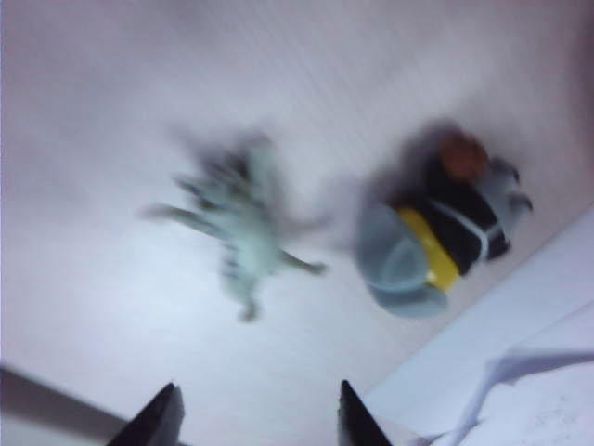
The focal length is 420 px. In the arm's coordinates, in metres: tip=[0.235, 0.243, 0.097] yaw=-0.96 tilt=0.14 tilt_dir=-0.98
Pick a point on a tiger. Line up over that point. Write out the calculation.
Tiger: at (237, 218)
Going straight down, the gripper lands at: (257, 258)
Error right in the picture ≈ -0.005 m
Error up in the picture ≈ 0.015 m
Picture right, in the arm's axes = (cos(yaw), sin(yaw)) = (cos(-0.96), sin(-0.96)) = (0.574, -0.819)
Picture up, in the arm's axes = (-sin(yaw), cos(yaw)) = (0.819, 0.574)
Move = error right · picture right + error up · picture up = -0.005 · (0.574, -0.819) + 0.015 · (0.819, 0.574) = (0.009, 0.013) m
Goal = tip + move = (0.235, 0.243) + (0.009, 0.013) = (0.244, 0.256) m
Length of the move = √(0.009² + 0.013²) = 0.016 m
Lined up to begin with (within 0.02 m)? 0.016 < 0.02, so yes
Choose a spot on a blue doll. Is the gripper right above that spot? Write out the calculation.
Blue doll: at (436, 237)
Going straight down, the gripper lands at: (257, 258)
Error right in the picture ≈ 0.056 m
Error up in the picture ≈ 0.008 m
Picture right, in the arm's axes = (cos(yaw), sin(yaw)) = (cos(-0.96), sin(-0.96)) = (0.574, -0.819)
Picture up, in the arm's axes = (-sin(yaw), cos(yaw)) = (0.819, 0.574)
Move = error right · picture right + error up · picture up = 0.056 · (0.574, -0.819) + 0.008 · (0.819, 0.574) = (0.039, -0.041) m
Goal = tip + move = (0.235, 0.243) + (0.039, -0.041) = (0.274, 0.202) m
Length of the move = √(0.039² + (-0.041)²) = 0.057 m
Lined up (within 0.02 m)? 0.057 ≥ 0.02, so no
